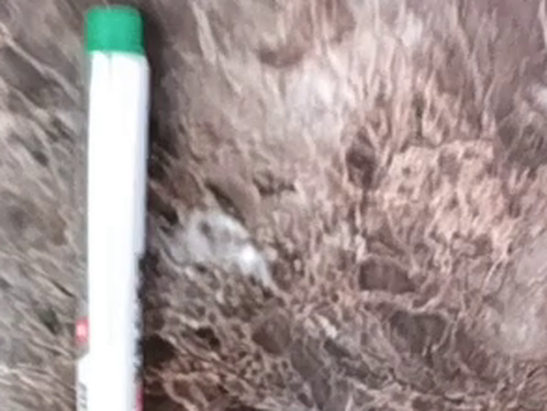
Estimate the distance that separates the white pen at (116, 303) and the surface at (124, 88). 3.1 centimetres
